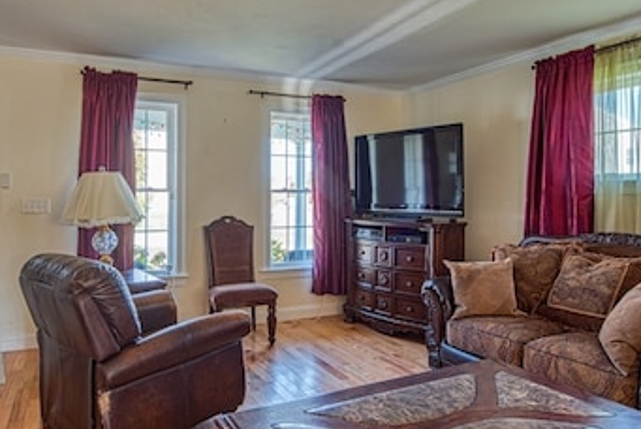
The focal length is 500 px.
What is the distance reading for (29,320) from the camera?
12.9 feet

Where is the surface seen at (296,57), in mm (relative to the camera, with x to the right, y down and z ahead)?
(-224, -1325, 4156)

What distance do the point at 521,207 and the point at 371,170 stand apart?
1.41m

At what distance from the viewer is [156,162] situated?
4.44 metres

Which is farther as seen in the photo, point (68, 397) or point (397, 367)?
point (397, 367)

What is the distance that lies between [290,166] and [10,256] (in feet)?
8.58

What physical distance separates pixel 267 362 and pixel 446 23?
8.93 feet

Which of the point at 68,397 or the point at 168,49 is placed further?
the point at 168,49

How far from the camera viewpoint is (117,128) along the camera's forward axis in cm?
403

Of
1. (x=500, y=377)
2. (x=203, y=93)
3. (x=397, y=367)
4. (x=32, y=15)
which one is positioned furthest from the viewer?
(x=203, y=93)

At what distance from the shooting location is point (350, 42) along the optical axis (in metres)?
3.81

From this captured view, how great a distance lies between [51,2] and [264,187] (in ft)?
8.06

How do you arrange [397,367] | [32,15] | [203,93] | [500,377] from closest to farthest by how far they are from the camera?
[500,377], [32,15], [397,367], [203,93]

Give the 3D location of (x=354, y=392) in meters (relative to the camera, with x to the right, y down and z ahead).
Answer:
(0.12, 0.67, 1.93)

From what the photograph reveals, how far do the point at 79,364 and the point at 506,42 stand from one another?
3603 millimetres

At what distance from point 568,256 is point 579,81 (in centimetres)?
132

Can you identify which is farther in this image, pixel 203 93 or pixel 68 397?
pixel 203 93

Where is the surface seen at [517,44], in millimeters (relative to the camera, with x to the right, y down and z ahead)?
(1499, -1317, 3934)

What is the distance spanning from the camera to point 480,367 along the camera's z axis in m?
2.22

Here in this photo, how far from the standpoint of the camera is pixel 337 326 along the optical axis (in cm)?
483

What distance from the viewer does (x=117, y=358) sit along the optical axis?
84.1 inches

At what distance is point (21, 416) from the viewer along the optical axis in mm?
2746

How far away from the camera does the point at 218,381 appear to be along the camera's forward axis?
259cm
